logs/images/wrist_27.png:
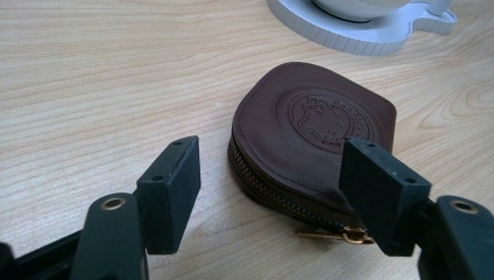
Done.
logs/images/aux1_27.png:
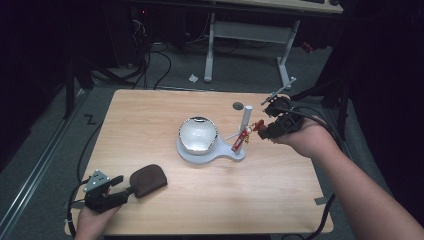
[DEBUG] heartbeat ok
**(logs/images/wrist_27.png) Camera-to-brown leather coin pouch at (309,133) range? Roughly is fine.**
Approx. 13 centimeters

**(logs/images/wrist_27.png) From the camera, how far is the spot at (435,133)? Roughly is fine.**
Approx. 20 centimeters

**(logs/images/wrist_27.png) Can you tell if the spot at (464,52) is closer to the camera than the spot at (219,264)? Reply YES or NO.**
NO

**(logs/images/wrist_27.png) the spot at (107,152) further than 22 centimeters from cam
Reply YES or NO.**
NO

